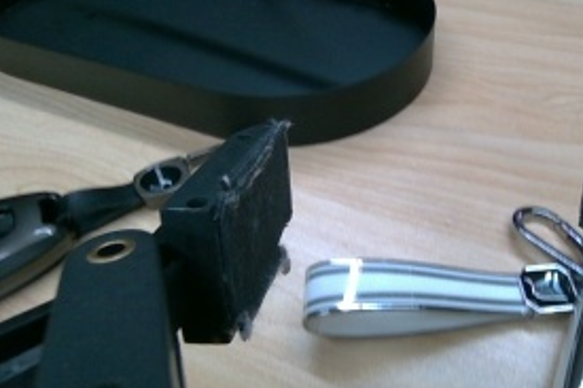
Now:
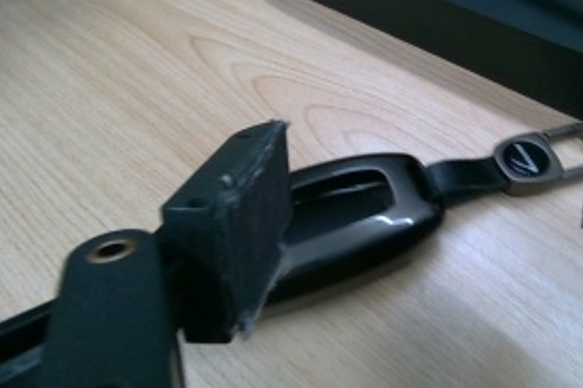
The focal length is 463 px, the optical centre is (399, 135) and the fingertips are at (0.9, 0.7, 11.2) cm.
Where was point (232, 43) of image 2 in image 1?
out of view
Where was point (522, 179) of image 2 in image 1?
[152, 194]
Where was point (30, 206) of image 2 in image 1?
out of view
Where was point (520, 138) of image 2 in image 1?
[163, 164]
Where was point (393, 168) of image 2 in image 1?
[27, 204]
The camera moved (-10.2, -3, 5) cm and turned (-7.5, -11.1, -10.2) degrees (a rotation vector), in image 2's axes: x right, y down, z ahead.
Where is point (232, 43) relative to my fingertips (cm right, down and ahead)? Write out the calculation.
Match in image 1: out of view, so can't triangulate
Depth ≈ 21.0 cm
Right of the camera = (x - centre x) · depth / focal length = (232 - 399) · 21.0 / 463 = -7.6 cm
Down from the camera = (y - centre y) · depth / focal length = (43 - 135) · 21.0 / 463 = -4.2 cm
From the fingertips = (right, down, depth) - fingertips = (-7.6, -4.2, 21.0) - (0.9, 0.7, 11.2) = (-8.5, -4.9, 9.8) cm
Would closing now pinch that exact spot? no
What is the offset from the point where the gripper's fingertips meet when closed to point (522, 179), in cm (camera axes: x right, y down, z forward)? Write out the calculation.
Match in image 1: (152, 194)
Lens distortion: small
Without the rotation = (152, 194) rotated by (7.5, 11.1, 10.2) degrees = (257, 98)
Parallax in x = 257 - 522 = -265 px
Pixels from centre = 257 - 399 = -142 px
Depth = (focal length · move right - pixels from centre · move ahead) / parallax = (463 · (-10.2) - (-142) · 5) / (-265) = (-4722.6 - (-710)) / (-265) = -4012.6 / (-265) = 15.1 cm
Right of the camera = (x - centre x) · depth / focal length = (522 - 399) · 15.1 / 463 = 4.0 cm
Down from the camera = (y - centre y) · depth / focal length = (179 - 135) · 15.1 / 463 = 1.4 cm
From the fingertips = (right, down, depth) - fingertips = (4.0, 1.4, 15.1) - (0.9, 0.7, 11.2) = (3.1, 0.7, 3.9) cm
Would closing now pinch that exact spot? no
